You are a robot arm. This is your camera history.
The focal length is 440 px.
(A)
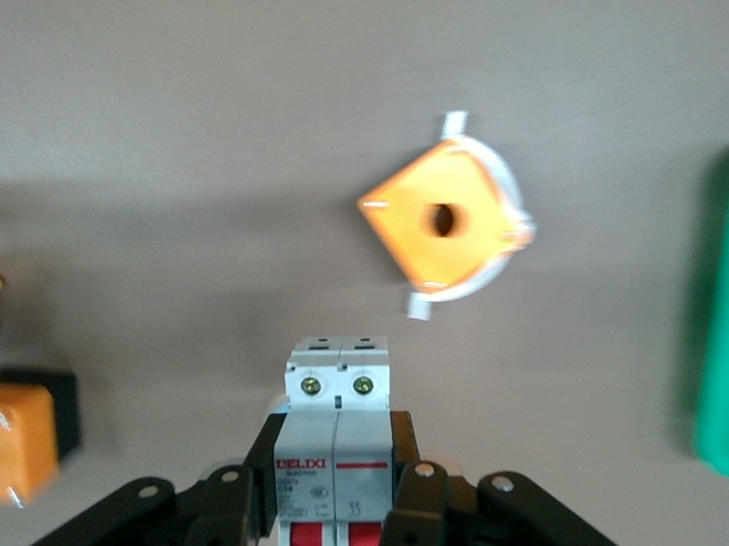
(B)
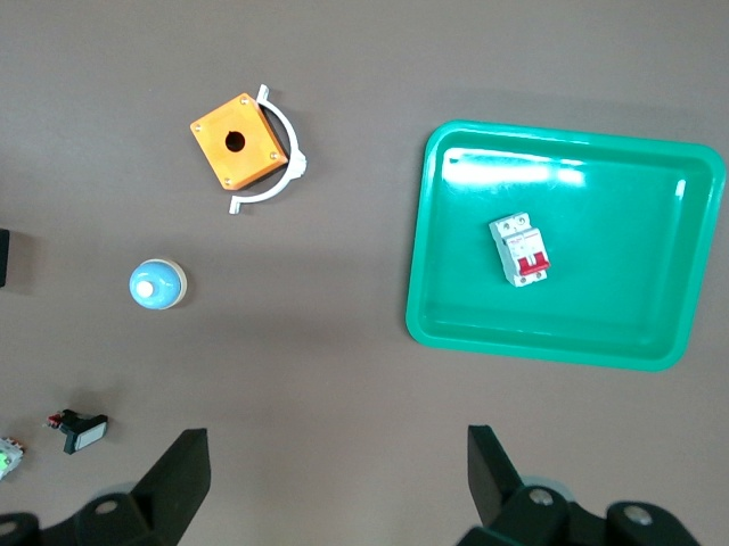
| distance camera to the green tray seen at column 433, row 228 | 20.5 inches |
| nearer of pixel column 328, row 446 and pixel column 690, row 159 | pixel column 690, row 159 |
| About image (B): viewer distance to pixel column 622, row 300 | 20.9 inches |
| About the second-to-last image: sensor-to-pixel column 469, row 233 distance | 10.6 inches |
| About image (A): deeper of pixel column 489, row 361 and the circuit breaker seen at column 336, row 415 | pixel column 489, row 361 |
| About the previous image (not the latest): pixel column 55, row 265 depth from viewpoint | 13.8 inches |
